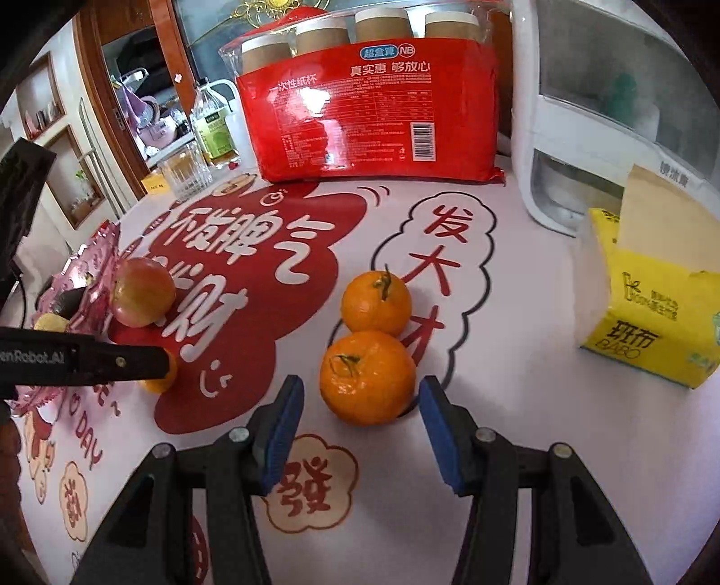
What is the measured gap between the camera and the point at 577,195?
0.507 ft

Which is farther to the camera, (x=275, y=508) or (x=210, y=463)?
(x=275, y=508)

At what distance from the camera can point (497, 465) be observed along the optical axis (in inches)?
2.38

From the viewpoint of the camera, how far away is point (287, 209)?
27.3 centimetres

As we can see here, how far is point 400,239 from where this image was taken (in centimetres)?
21.2

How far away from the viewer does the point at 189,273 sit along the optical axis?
0.238 meters

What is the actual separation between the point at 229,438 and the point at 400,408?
0.072m

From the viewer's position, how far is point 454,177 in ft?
0.812

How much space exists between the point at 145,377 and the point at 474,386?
0.610ft

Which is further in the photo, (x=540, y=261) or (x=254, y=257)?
(x=254, y=257)

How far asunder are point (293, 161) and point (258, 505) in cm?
32.1

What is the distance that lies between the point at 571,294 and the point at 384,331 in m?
0.140

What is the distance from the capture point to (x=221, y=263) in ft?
0.774

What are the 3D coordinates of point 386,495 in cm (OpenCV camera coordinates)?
(1.2, 8.7, 10.8)

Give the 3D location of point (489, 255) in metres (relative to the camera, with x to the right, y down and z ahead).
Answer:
(0.096, -0.040, 0.187)

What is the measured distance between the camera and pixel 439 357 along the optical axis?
0.147 m

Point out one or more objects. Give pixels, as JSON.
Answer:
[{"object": "yellow tissue box", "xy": [652, 324]}]
